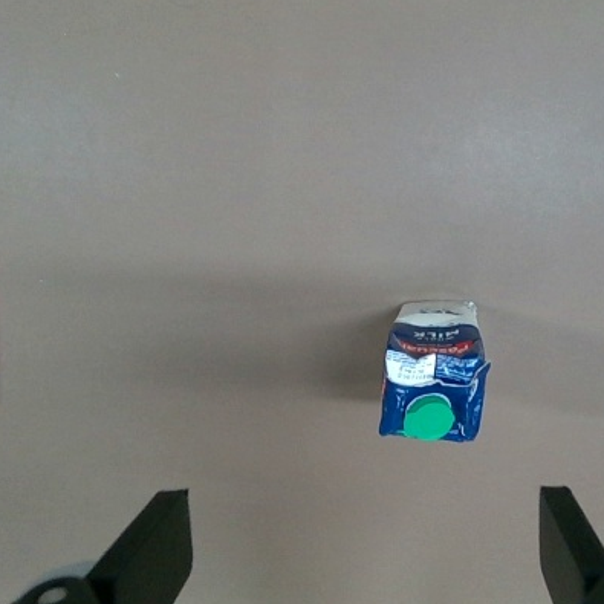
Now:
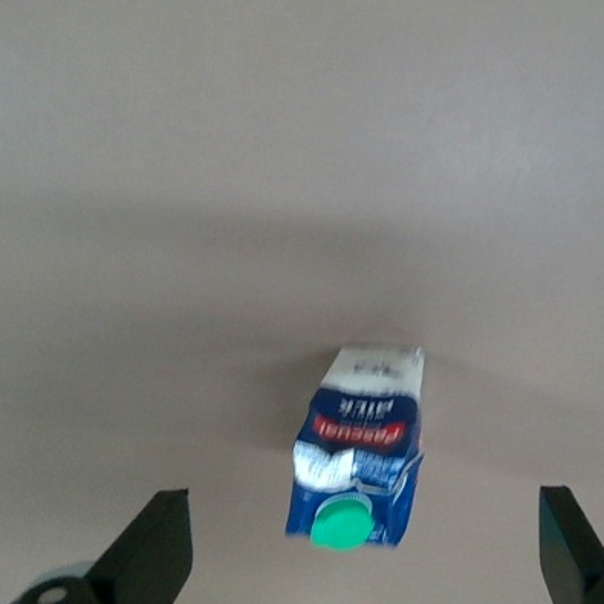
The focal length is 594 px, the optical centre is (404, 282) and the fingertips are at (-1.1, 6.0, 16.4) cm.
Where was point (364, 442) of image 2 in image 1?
[441, 352]
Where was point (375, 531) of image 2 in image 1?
[454, 428]
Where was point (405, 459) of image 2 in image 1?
[477, 362]
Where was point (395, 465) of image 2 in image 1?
[470, 364]
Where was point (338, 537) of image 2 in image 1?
[426, 428]
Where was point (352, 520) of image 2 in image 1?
[437, 413]
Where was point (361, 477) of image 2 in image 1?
[442, 377]
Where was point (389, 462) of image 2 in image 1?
[464, 362]
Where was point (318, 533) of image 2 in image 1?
[409, 425]
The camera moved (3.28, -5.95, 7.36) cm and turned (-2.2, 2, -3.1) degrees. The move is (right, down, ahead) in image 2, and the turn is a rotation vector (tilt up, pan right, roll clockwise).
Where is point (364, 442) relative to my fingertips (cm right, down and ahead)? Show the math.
Same point in image 1: (441, 352)
Lens distortion: small
Corrected for the turn = (441, 352) rotated by (2.2, -2, 3.1) degrees = (417, 330)
Disparity in y = 330 - 442 = -112 px
Pixels from centre = 330 - 282 = 48 px
Depth = (focal length × move down - pixels from centre × move ahead) / disparity = (594 × (-5.95) - 48 × 7.36) / (-112) = (-3534.3 - 353.28) / (-112) = -3887.58 / (-112) = 34.7 cm
Right of the camera = (x - centre x) × depth / focal length = (364 - 404) × 34.7 / 594 = -2.3 cm
Down from the camera = (y - centre y) × depth / focal length = (442 - 282) × 34.7 / 594 = 9.3 cm
From the fingertips = (right, down, depth) - fingertips = (-2.3, 9.3, 34.7) - (-1.1, 6.0, 16.4) = (-1.2, 3.3, 18.3) cm
If I closed now, would that point be between the fingertips? no
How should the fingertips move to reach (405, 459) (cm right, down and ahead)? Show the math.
Same point in image 1: (477, 362)
Lens distortion: small
Corrected for the turn = (477, 362) rotated by (2.2, -2, 3.1) degrees = (452, 342)
Disparity in y = 342 - 459 = -117 px
Pixels from centre = 342 - 282 = 60 px
Depth = (focal length × move down - pixels from centre × move ahead) / disparity = (594 × (-5.95) - 60 × 7.36) / (-117) = (-3534.3 - 441.6) / (-117) = -3975.9 / (-117) = 34.0 cm
Right of the camera = (x - centre x) × depth / focal length = (405 - 404) × 34.0 / 594 = 0.1 cm
Down from the camera = (y - centre y) × depth / focal length = (459 - 282) × 34.0 / 594 = 10.1 cm
From the fingertips = (right, down, depth) - fingertips = (0.1, 10.1, 34.0) - (-1.1, 6.0, 16.4) = (1.2, 4.1, 17.6) cm
If I closed now, would that point be between the fingertips? no
